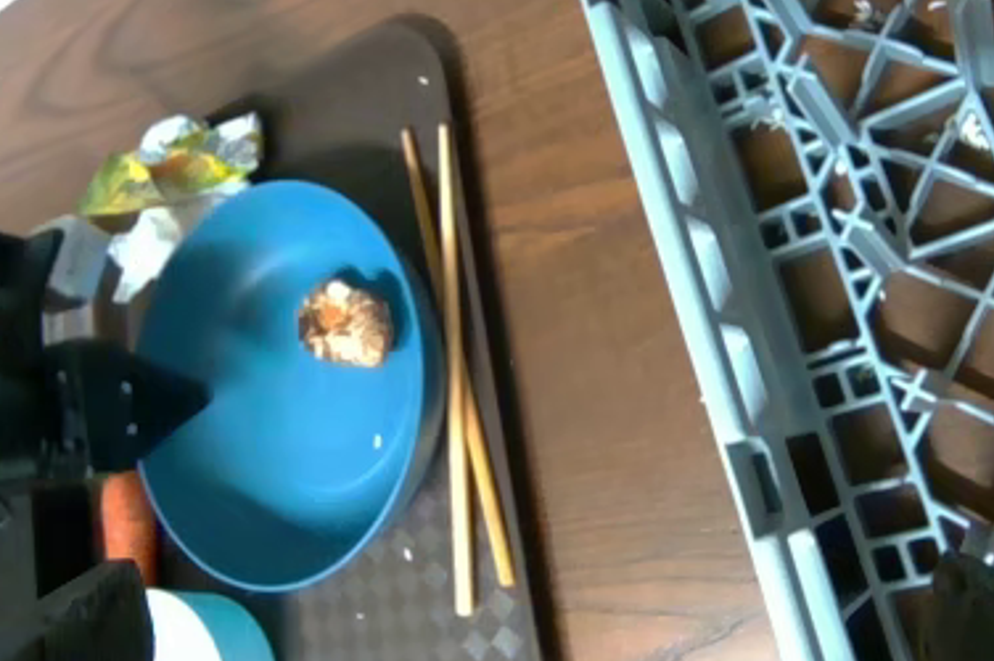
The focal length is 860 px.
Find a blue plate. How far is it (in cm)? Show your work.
Location: (284, 474)
Edges: (283, 183), (300, 584)
Apparent size = √((300 - 283)² + (584 - 183)²) = 401 px
Physical size ≈ 20.3 cm
Distance = focal length · physical size / apparent size = 860 · 20.3 / 401 = 43.5 cm
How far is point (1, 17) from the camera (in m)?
0.70
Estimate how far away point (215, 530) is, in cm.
45.2
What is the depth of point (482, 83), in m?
0.45
